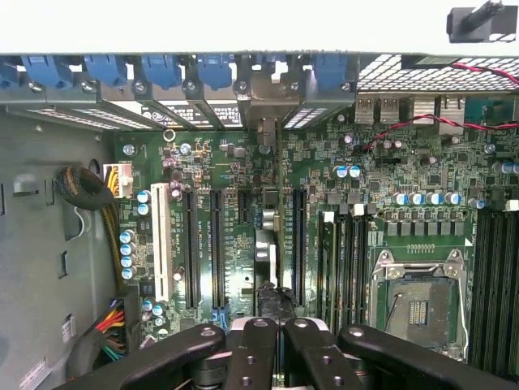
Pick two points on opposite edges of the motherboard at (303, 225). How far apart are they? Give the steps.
Real span ~ 27.4 cm
Edges: (120, 213), (476, 238)
Apparent span = sqrt((476 - 120)**2 + (238 - 213)**2) = 357 px
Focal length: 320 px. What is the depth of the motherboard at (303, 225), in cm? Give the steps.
Depth = focal length * real span / apparent span = 320 * 27.4 / 357 = 24.6 cm
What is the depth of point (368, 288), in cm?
24.7
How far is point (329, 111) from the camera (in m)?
0.155
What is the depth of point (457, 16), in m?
0.085
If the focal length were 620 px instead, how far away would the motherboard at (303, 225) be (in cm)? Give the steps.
Depth = focal length * real span / apparent span = 620 * 27.4 / 357 = 47.6 cm
